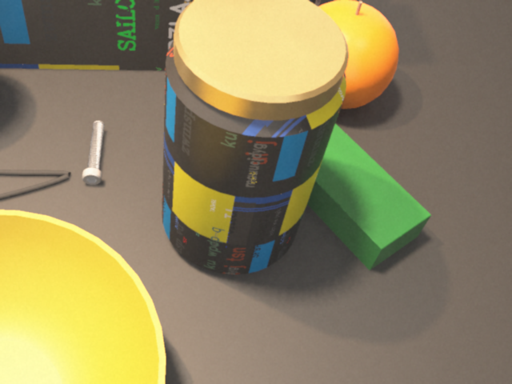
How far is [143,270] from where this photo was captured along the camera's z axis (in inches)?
14.58

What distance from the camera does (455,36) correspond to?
558mm

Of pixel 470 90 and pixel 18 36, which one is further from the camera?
pixel 470 90

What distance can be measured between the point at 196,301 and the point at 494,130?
28.6cm

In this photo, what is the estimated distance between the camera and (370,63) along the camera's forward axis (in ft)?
1.394

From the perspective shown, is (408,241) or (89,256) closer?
(89,256)

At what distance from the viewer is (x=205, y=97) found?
0.267m

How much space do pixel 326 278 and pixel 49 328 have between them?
16.8 cm

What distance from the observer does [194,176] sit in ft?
1.005

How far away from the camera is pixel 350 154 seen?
414mm

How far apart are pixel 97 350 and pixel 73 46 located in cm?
23.4

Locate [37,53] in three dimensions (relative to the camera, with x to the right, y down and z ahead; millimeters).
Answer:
(-162, -102, 447)

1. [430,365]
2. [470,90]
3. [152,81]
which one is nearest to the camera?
[430,365]

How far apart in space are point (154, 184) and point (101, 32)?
0.122 m

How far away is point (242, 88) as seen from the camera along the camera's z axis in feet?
0.848

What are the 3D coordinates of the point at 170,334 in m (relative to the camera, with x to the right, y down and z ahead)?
(-0.049, 0.082, 0.348)

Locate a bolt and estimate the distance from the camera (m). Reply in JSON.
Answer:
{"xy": [94, 155], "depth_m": 0.405}

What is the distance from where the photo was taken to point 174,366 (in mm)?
337
